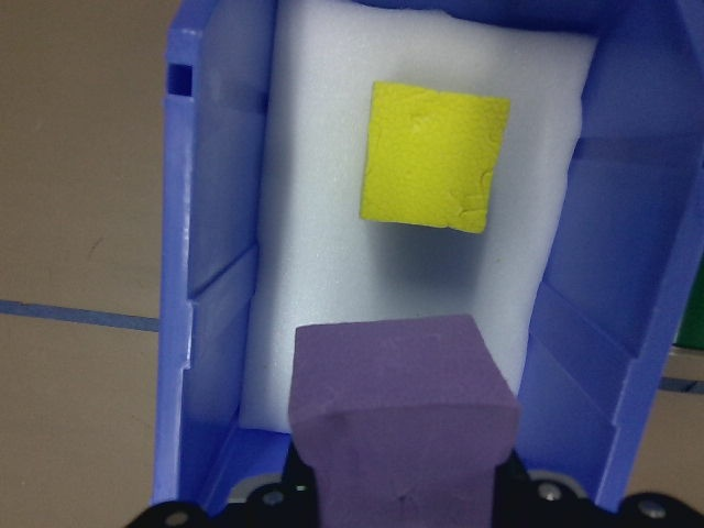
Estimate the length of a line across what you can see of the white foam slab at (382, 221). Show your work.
True size ~ 16.8 cm
Edge pixels: (261, 210), (551, 238)
Size in the image = sqrt((551 - 261)**2 + (238 - 210)**2) = 291 px
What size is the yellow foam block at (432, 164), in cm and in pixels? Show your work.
True size ~ 5.7 cm
Edge pixels: (425, 224), (442, 92)
Size in the image = sqrt((442 - 425)**2 + (224 - 92)**2) = 133 px
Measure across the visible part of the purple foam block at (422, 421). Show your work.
True size ~ 5.2 cm
Edge pixels: (290, 421), (517, 421)
Size in the image = 517 - 290 = 227 px
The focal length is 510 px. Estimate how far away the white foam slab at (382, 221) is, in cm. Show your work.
Distance = focal length * true size / size in the image = 510 * 16.8 / 291 = 29.4 cm
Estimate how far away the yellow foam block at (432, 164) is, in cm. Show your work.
Distance = focal length * true size / size in the image = 510 * 5.7 / 133 = 21.9 cm
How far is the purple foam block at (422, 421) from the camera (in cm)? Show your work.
Distance = focal length * true size / size in the image = 510 * 5.2 / 227 = 11.7 cm
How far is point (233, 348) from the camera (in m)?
0.280
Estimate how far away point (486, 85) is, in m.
0.274
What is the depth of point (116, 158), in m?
0.321
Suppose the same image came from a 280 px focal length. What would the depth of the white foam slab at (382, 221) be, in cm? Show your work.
Distance = focal length * true size / size in the image = 280 * 16.8 / 291 = 16.2 cm
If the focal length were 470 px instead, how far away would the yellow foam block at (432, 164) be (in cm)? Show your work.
Distance = focal length * true size / size in the image = 470 * 5.7 / 133 = 20.1 cm
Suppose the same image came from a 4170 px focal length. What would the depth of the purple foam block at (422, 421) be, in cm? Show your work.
Distance = focal length * true size / size in the image = 4170 * 5.2 / 227 = 95.5 cm
